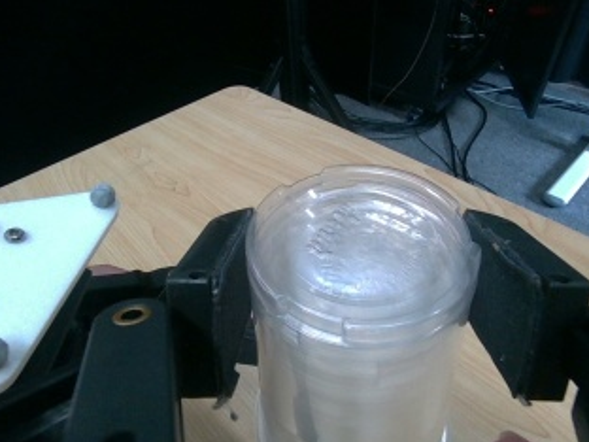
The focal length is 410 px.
Q: The end cup at (361, 252) is less than 4.8 inches from camera, true?
1) No
2) Yes
A: 2
Q: From the viewpoint of this shot, is the spot at (327, 272) under 7 inches away?
1) No
2) Yes
A: 2
Q: How far does the grey three-cornered plate at (2, 271) lie from the point of view of this shot?
1) 4 inches
2) 9 inches
A: 1
Q: In this image, which is closer: the spot at (514, 238) or the spot at (516, 57)?
1) the spot at (516, 57)
2) the spot at (514, 238)
A: 2
Q: Please tell me the depth of the spot at (503, 405) as seen from the camera.
1) 15 inches
2) 24 inches
3) 38 inches
4) 10 inches
A: 4
Q: Tell me how far into the scene the spot at (282, 33) sits, measured from the camera.
1) 30 inches
2) 104 inches
3) 56 inches
4) 192 inches
A: 3
Q: What's the depth of the spot at (471, 365) in this frame?
1) 10 inches
2) 91 inches
3) 21 inches
4) 44 inches
A: 1
Q: what is distance of the spot at (327, 101) to the camera
1) 58 inches
2) 104 inches
A: 1
